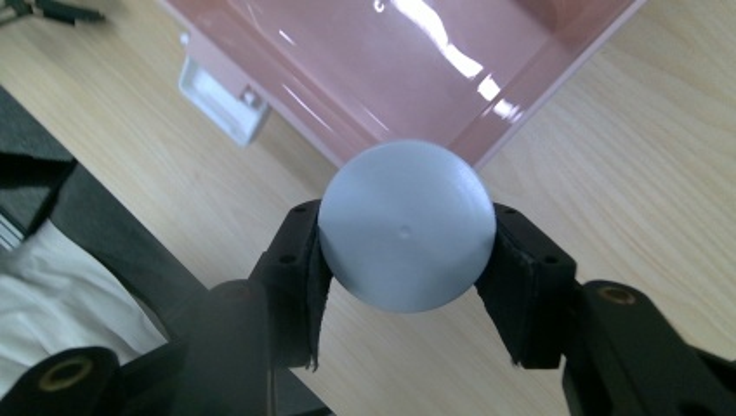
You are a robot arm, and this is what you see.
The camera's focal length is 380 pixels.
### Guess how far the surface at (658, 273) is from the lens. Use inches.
11 in

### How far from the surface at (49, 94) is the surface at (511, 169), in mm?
377 mm

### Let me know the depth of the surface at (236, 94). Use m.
0.16 m

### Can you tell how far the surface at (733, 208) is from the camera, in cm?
25 cm

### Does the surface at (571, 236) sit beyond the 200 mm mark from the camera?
Yes

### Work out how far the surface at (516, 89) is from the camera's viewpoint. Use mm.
248 mm

